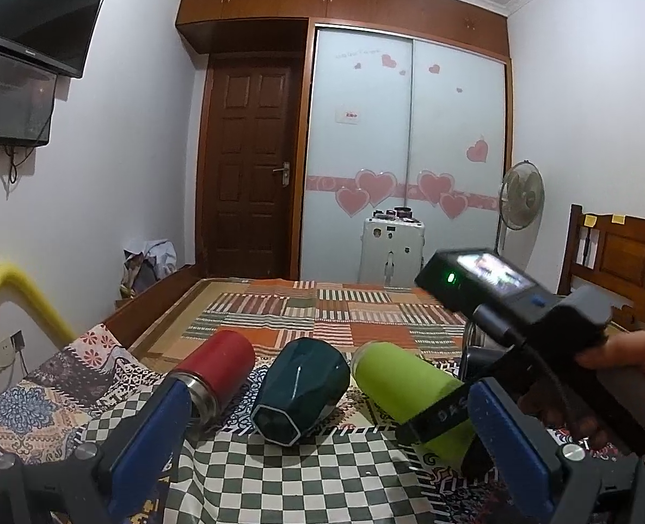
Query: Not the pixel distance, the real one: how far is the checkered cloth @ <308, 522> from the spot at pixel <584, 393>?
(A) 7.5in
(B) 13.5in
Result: (A) 7.5in
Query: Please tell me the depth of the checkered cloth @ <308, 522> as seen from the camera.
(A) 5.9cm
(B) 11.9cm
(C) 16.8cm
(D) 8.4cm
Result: (C) 16.8cm
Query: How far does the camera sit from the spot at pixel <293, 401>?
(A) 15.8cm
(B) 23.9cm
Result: (B) 23.9cm
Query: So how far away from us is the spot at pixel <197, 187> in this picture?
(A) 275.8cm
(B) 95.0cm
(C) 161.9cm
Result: (A) 275.8cm
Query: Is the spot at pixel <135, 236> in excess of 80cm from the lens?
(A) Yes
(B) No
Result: (A) Yes
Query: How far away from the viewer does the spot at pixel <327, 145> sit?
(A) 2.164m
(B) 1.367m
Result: (A) 2.164m
